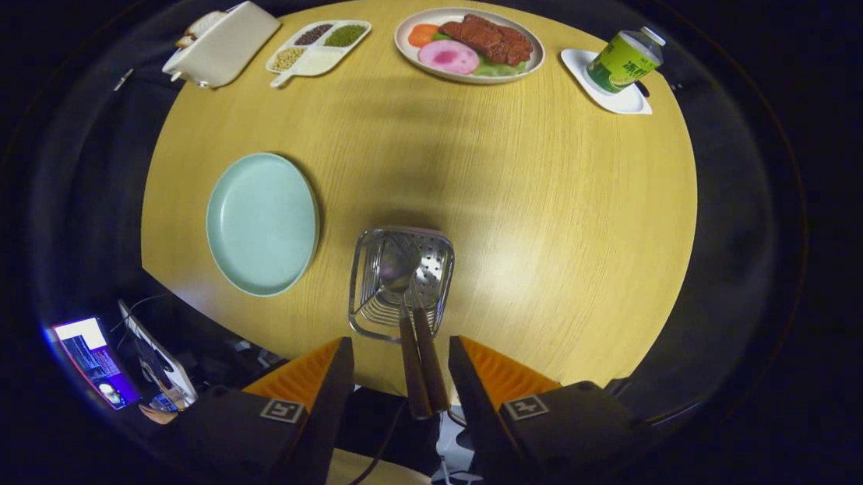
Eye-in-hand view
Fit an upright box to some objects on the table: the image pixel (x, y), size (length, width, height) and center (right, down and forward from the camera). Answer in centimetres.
1. light blue plate: [262, 218]; [21.7, 19.8, 2.3]; [-23.4, -2.6, 28.0] cm

